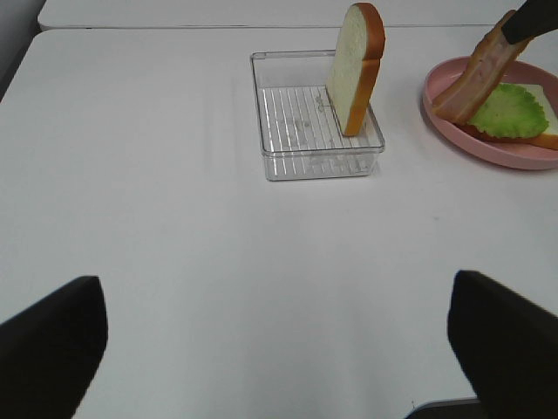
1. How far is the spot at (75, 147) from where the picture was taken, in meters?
~0.504 m
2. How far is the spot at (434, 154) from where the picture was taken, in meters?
~0.518 m
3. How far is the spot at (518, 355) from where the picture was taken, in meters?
~0.091 m
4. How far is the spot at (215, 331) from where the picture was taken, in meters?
~0.364 m
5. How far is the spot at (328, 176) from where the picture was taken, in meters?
~0.485 m
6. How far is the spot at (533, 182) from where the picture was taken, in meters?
~0.492 m
